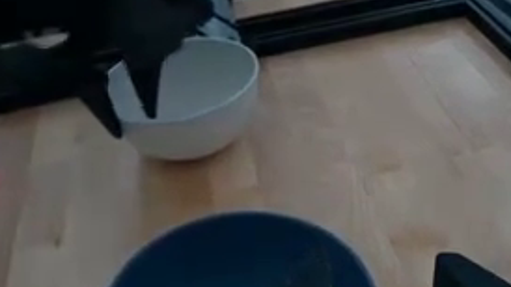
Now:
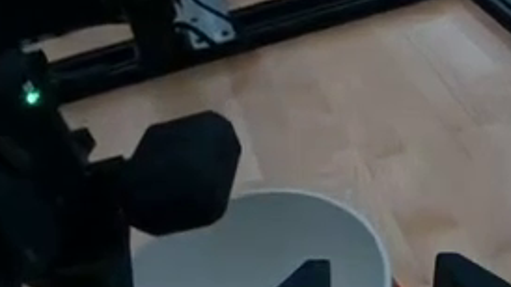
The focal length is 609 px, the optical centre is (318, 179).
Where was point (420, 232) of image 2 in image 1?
[410, 246]
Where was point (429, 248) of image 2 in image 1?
[417, 263]
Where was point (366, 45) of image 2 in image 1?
[369, 63]
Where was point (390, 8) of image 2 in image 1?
[395, 28]
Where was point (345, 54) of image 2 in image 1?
[348, 70]
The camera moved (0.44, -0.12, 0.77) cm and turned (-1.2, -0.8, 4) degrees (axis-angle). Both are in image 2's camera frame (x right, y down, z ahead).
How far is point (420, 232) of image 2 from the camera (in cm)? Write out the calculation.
Match in image 1: (410, 246)
Lens distortion: small
With the camera's turn undone = (410, 246) rotated by (1.2, 0.8, -4) degrees = (423, 226)
Disparity in y = 226 - 232 = -6 px, too small to triangulate
Depth ≈ 46.2 cm
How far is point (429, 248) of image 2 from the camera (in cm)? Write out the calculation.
Match in image 1: (417, 263)
Lens distortion: small
With the camera's turn undone = (417, 263) rotated by (1.2, 0.8, -4) degrees = (431, 243)
Disparity in y = 243 - 248 = -5 px, too small to triangulate
Depth ≈ 44.7 cm
